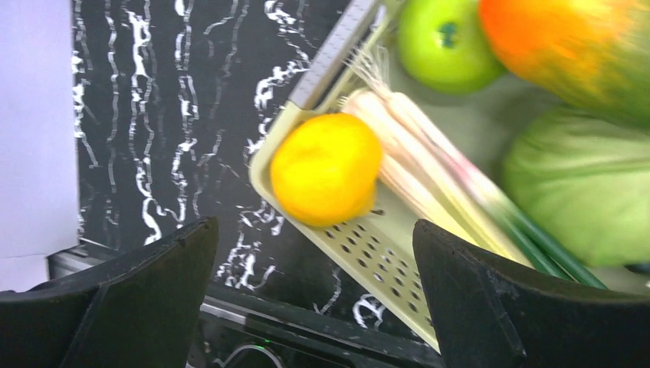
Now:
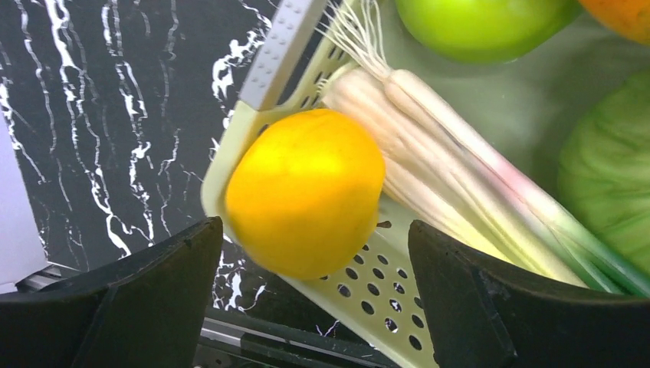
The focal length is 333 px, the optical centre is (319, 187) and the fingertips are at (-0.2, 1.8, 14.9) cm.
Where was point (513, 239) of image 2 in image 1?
[469, 214]
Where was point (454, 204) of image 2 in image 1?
[430, 188]
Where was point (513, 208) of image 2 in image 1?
[469, 190]
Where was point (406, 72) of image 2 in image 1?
[402, 94]
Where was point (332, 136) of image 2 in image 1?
[350, 129]
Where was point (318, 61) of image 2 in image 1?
[342, 84]
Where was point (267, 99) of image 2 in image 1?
[307, 102]
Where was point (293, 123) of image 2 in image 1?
[323, 120]
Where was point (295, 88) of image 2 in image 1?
[323, 100]
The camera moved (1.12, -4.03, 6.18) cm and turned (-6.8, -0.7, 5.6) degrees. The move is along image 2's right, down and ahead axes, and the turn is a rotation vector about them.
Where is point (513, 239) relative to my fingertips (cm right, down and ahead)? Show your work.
In image 1: (469, 214)
Lens distortion: small
Corrected for the turn = (469, 214) rotated by (6.8, 0.7, -5.6) degrees = (474, 159)
Parallax in y = 159 - 239 = -80 px
Pixels from centre = 159 - 187 = -28 px
Depth = (focal length · move down - pixels from centre · move ahead) / parallax = (333 · (-4.03) - (-28) · 6.18) / (-80) = (-1341.99 - (-173.04)) / (-80) = -1168.95 / (-80) = 14.6 cm
Right of the camera = (x - centre x) · depth / focal length = (513 - 319) · 14.6 / 333 = 8.5 cm
Down from the camera = (y - centre y) · depth / focal length = (239 - 187) · 14.6 / 333 = 2.3 cm
From the fingertips = (right, down, depth) - fingertips = (8.5, 2.3, 14.6) - (-0.2, 1.8, 14.9) = (8.7, 0.5, -0.3) cm
If I closed now, would that point be between the fingertips? no
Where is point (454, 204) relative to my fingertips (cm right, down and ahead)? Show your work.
In image 1: (430, 188)
Lens distortion: small
Corrected for the turn = (430, 188) rotated by (6.8, 0.7, -5.6) degrees = (433, 137)
Parallax in y = 137 - 204 = -67 px
Pixels from centre = 137 - 187 = -50 px
Depth = (focal length · move down - pixels from centre · move ahead) / parallax = (333 · (-4.03) - (-50) · 6.18) / (-67) = (-1341.99 - (-309)) / (-67) = -1032.99 / (-67) = 15.4 cm
Right of the camera = (x - centre x) · depth / focal length = (454 - 319) · 15.4 / 333 = 6.2 cm
Down from the camera = (y - centre y) · depth / focal length = (204 - 187) · 15.4 / 333 = 0.8 cm
From the fingertips = (right, down, depth) - fingertips = (6.2, 0.8, 15.4) - (-0.2, 1.8, 14.9) = (6.4, -1.0, 0.5) cm
If I closed now, would that point be between the fingertips? no
